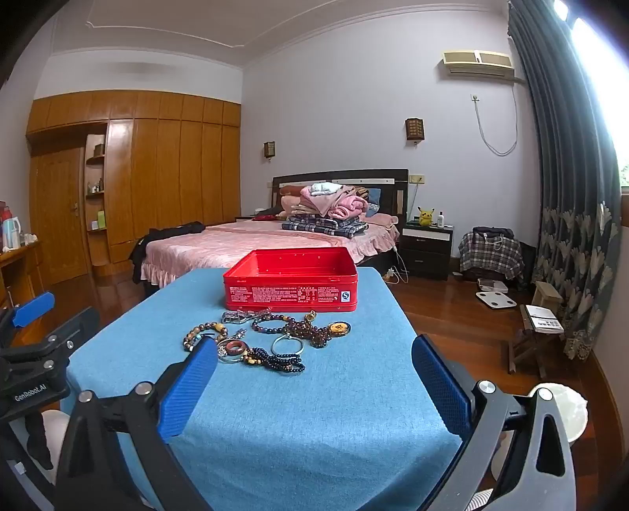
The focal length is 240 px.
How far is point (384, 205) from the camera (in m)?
2.476
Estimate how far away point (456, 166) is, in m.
1.975
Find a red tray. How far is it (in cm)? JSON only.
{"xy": [278, 279], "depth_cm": 40.8}
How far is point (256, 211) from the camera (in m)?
3.752
